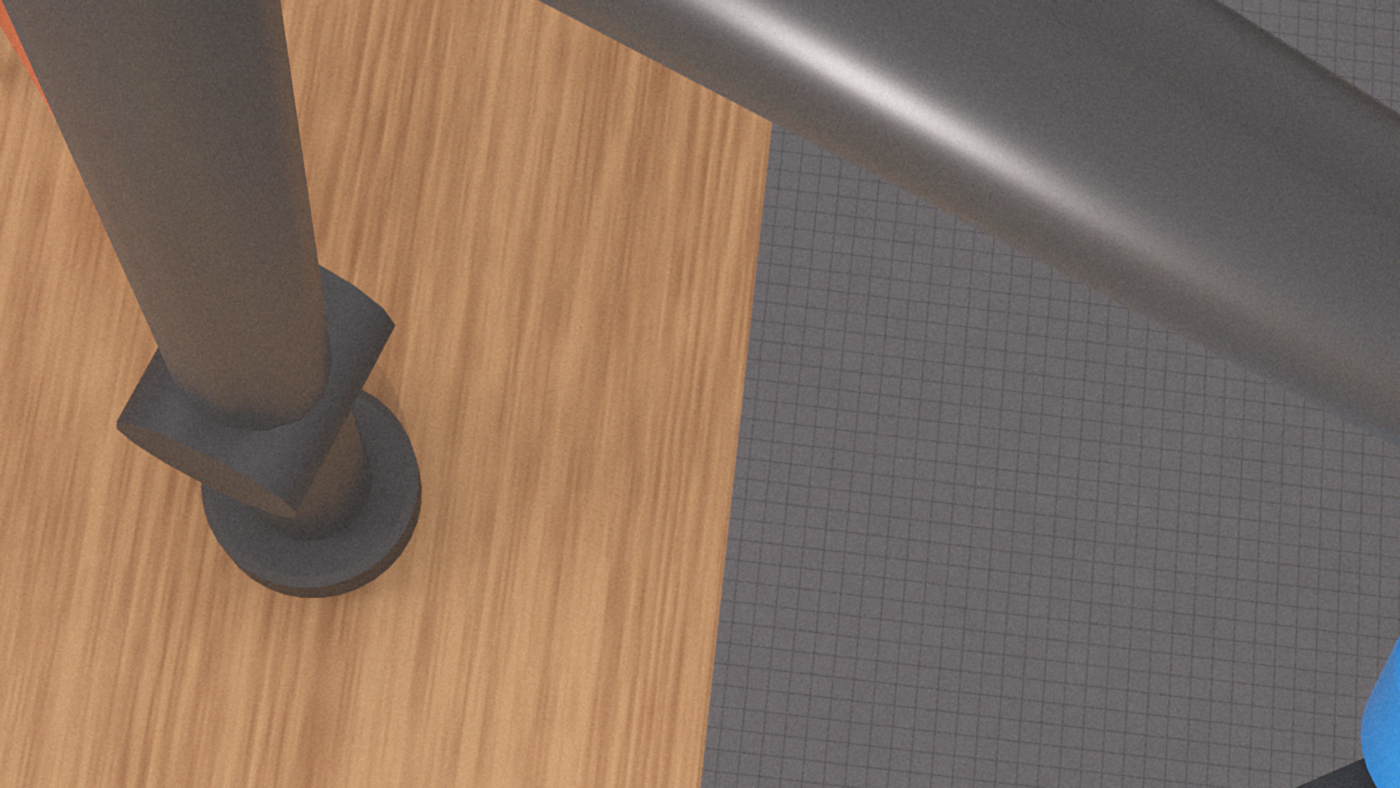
<question>Out of the spot at pixel (1250, 387) and the spot at pixel (111, 69), which is closer in?
1: the spot at pixel (111, 69)
2: the spot at pixel (1250, 387)</question>
<answer>1: the spot at pixel (111, 69)</answer>
<question>Which is the more faraway one, the spot at pixel (359, 150) or the spot at pixel (1055, 277)?
1: the spot at pixel (359, 150)
2: the spot at pixel (1055, 277)</question>
<answer>2: the spot at pixel (1055, 277)</answer>
<question>What distance separates the spot at pixel (240, 509) from the spot at pixel (1250, 387)?
1: 106.3 cm
2: 151.7 cm</question>
<answer>1: 106.3 cm</answer>
<question>At what distance from the camera does the spot at pixel (220, 541) appear?
1: 168.3 cm
2: 92.4 cm</question>
<answer>2: 92.4 cm</answer>
